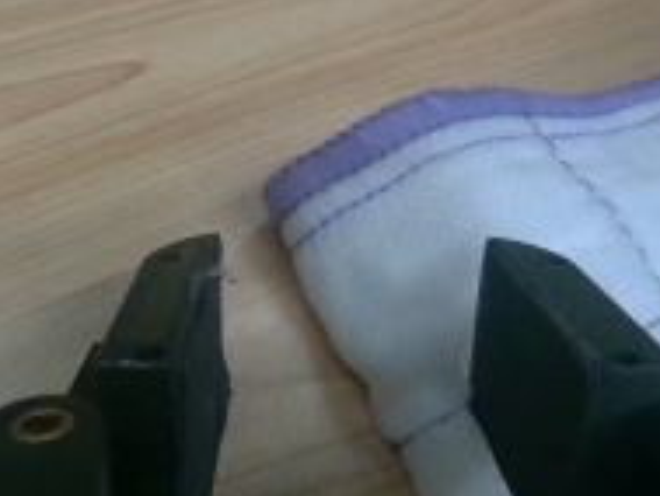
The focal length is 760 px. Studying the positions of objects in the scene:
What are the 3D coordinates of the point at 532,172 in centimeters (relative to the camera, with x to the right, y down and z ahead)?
(2.9, -1.1, 11.1)

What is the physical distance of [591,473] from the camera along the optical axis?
7.1cm

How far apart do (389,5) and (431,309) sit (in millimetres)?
83

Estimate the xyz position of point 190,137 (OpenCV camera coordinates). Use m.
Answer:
(-0.025, -0.019, 0.134)

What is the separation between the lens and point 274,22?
15.1 centimetres

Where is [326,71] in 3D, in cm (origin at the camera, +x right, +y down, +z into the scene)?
(-0.1, -3.4, 14.8)

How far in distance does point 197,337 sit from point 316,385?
0.127 ft

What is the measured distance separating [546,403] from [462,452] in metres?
0.027

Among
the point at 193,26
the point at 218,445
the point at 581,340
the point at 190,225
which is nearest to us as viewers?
the point at 581,340

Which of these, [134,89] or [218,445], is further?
[134,89]

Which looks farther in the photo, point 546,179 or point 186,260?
point 546,179

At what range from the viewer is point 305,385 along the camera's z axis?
115mm

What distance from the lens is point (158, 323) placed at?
0.251 feet

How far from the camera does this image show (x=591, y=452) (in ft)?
0.231

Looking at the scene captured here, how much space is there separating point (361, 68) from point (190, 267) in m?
0.076

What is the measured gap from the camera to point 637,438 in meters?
0.070

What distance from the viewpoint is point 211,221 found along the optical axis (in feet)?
0.413

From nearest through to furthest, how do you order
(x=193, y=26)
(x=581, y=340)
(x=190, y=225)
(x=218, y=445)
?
1. (x=581, y=340)
2. (x=218, y=445)
3. (x=190, y=225)
4. (x=193, y=26)

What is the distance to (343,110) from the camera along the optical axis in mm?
144

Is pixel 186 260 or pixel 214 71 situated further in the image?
pixel 214 71

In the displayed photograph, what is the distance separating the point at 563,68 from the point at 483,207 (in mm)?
70

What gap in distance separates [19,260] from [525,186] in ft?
0.251

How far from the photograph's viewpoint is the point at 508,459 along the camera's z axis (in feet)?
0.276
